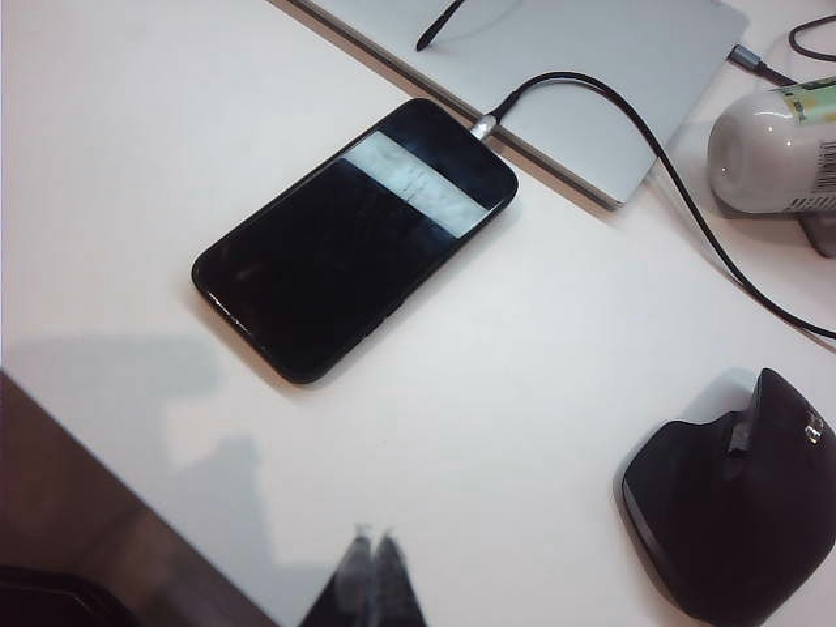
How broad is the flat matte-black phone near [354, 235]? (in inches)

about 3.2 in

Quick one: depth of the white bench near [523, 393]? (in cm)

about 28.9 cm

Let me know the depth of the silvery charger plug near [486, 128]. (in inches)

about 13.1 in

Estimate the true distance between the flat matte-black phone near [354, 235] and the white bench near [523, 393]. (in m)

about 0.114 m

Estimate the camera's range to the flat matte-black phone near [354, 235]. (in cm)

about 29.6 cm

